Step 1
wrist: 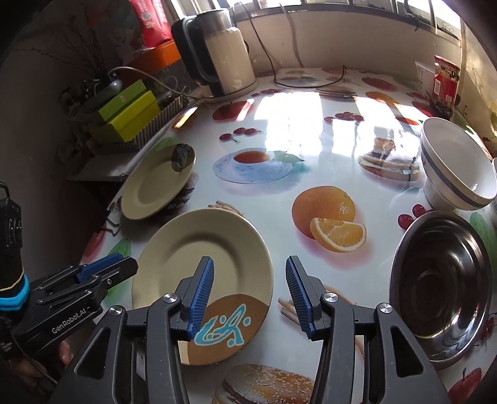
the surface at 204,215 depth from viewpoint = 18.8 cm.
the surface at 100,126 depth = 39.7 cm.
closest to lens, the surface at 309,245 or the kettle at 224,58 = The surface at 309,245.
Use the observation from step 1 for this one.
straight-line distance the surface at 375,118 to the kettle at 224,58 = 33.2 cm.
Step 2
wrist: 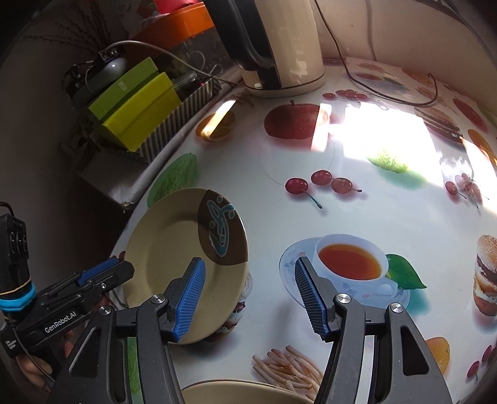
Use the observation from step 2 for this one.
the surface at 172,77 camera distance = 32.7 cm.
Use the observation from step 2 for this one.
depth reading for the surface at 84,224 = 64.7 cm.
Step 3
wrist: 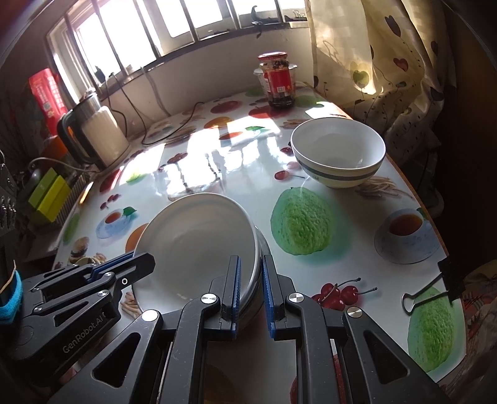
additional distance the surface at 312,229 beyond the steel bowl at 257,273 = 8.6 cm.
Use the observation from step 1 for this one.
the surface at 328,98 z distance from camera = 30.2 cm.
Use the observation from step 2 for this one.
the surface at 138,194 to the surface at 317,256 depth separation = 13.6 cm.
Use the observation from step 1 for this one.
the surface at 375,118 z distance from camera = 23.8 cm.
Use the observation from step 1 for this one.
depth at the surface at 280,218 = 19.0 cm.
